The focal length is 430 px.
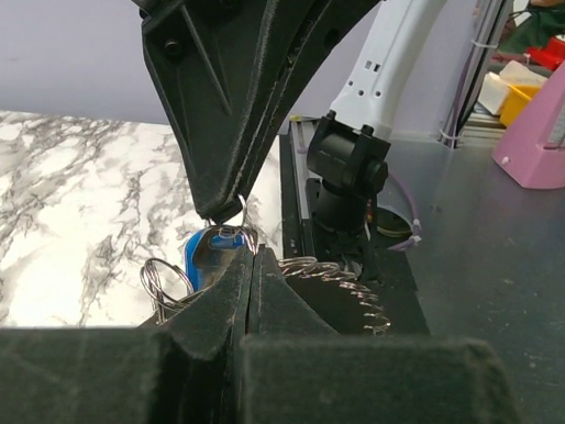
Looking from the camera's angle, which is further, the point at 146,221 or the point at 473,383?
the point at 146,221

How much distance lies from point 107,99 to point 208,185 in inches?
27.66

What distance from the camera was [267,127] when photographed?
152 mm

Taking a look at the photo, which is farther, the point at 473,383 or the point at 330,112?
the point at 330,112

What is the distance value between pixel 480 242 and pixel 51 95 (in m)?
0.744

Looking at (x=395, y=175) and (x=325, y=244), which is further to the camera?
(x=395, y=175)

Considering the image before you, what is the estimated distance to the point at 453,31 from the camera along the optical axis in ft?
2.314

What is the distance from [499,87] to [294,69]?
905mm

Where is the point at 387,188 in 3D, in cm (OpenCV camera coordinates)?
(16.1, -3.6, 66.4)

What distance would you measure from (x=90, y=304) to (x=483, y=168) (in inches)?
25.49

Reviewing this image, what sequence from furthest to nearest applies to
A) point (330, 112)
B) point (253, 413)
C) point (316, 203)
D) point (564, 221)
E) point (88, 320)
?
point (564, 221) > point (316, 203) > point (330, 112) > point (88, 320) > point (253, 413)

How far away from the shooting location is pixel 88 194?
1.852 feet

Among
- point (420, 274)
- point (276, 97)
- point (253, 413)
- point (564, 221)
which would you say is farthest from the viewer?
point (564, 221)

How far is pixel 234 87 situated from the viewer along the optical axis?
0.153 meters

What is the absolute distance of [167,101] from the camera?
161 millimetres

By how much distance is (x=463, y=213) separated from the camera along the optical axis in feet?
2.071

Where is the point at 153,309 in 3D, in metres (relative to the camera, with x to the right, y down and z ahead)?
(-0.128, 0.097, 0.426)

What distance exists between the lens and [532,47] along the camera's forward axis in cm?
130.0

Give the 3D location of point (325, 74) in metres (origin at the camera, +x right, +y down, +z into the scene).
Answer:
(0.077, -0.244, 0.759)

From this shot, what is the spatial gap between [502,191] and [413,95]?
0.743ft

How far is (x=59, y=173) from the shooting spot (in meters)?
0.595

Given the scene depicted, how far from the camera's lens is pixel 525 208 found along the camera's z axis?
66.1cm

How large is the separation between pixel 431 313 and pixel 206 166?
39.2 centimetres
